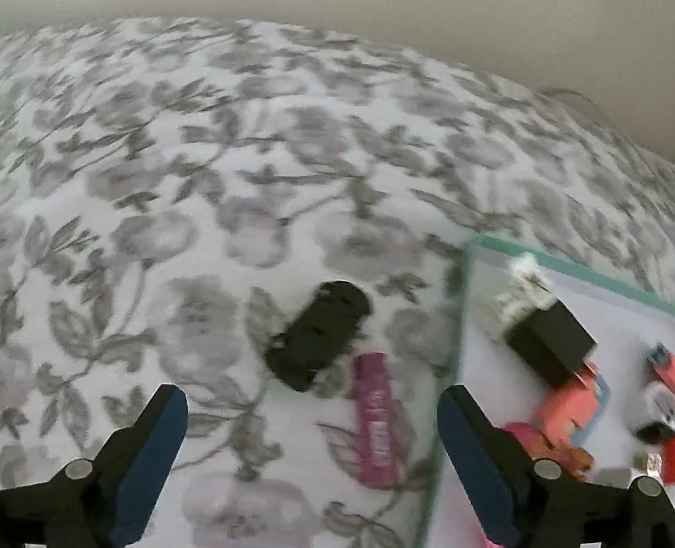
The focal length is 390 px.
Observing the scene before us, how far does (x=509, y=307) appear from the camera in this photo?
0.763ft

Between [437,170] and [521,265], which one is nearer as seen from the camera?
[521,265]

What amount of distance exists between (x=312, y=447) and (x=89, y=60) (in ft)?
1.691

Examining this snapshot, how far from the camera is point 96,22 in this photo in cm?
43.1

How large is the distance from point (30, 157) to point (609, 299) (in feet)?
1.843

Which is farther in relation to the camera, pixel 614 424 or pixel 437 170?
pixel 437 170

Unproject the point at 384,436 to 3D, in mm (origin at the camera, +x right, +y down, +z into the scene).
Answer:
(29, 94, 214)

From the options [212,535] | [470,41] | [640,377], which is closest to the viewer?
[212,535]

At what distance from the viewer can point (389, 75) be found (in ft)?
1.263

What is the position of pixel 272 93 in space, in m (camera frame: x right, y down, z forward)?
(-0.062, -0.179, 0.354)

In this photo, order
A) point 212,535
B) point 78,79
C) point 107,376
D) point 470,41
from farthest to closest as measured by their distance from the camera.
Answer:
point 470,41 > point 78,79 > point 107,376 > point 212,535

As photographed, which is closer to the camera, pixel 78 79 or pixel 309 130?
pixel 309 130

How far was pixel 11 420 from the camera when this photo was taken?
0.190 meters

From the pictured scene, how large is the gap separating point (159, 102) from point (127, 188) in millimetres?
116

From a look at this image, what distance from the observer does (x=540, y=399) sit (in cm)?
23.9

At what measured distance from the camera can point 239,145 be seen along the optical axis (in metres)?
0.315

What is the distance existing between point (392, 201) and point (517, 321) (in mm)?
130

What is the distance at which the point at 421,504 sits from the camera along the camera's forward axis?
0.205 m

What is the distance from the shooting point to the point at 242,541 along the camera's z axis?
18.4cm

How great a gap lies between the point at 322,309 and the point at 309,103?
0.218 meters

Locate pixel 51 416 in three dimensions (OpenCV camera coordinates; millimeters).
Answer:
(-190, 95, 198)

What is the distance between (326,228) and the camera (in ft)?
0.935

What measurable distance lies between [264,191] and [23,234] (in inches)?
8.51
